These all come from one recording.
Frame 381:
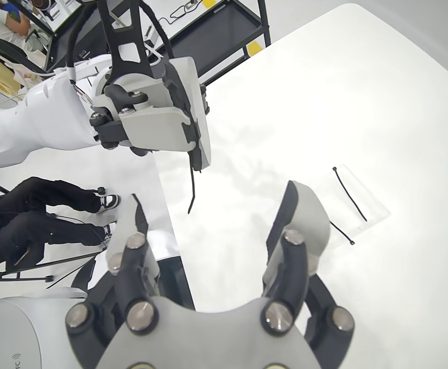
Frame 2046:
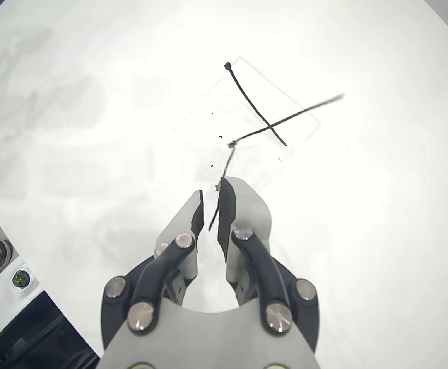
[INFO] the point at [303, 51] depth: 20 centimetres.
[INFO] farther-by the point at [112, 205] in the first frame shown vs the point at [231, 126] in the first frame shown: 72 centimetres.
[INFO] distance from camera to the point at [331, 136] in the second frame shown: 20 centimetres.
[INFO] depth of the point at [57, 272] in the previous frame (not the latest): 113 centimetres.
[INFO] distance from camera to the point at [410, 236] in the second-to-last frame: 26 centimetres.
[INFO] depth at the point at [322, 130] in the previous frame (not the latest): 34 centimetres.
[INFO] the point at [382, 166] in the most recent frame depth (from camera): 20 centimetres.
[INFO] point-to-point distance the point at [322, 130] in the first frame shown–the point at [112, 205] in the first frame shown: 120 centimetres.
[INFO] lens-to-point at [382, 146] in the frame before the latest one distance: 30 centimetres.
